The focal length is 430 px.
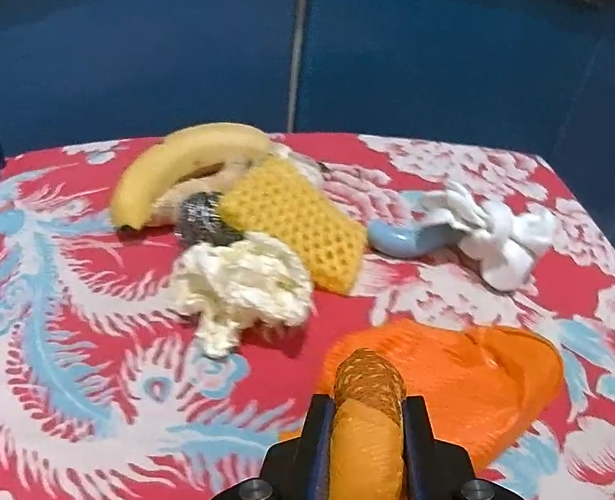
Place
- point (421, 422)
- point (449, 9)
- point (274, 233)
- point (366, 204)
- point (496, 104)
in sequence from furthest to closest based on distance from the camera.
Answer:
point (496, 104), point (449, 9), point (366, 204), point (274, 233), point (421, 422)

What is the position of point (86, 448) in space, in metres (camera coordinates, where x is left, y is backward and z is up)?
(0.107, -0.167, -0.088)

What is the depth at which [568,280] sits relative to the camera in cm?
26.8

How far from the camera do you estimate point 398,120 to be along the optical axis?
1.857 ft

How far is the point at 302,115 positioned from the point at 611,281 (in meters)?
0.404

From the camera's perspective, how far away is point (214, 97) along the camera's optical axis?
0.484 metres

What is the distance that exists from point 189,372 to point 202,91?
1.225 feet

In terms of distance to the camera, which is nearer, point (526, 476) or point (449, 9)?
point (526, 476)

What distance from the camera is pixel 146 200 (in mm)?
273

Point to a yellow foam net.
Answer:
(298, 218)

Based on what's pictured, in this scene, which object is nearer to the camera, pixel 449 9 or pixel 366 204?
pixel 366 204

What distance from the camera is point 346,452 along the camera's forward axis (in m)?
0.089

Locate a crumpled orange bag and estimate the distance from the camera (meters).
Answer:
(479, 378), 0.170 meters

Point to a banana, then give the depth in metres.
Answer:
(180, 162), 0.307 metres

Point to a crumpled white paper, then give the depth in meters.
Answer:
(242, 280), 0.202 meters

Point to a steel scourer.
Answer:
[200, 218]

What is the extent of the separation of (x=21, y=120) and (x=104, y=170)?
0.209 m

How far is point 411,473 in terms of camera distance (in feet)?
0.253

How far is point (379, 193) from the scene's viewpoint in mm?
329

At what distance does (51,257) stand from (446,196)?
26.3cm

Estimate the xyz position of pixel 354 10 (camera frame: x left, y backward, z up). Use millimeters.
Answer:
(-44, -449, 283)

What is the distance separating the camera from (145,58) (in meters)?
0.428

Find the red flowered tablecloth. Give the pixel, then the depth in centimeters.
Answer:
(33, 378), 19.2 centimeters
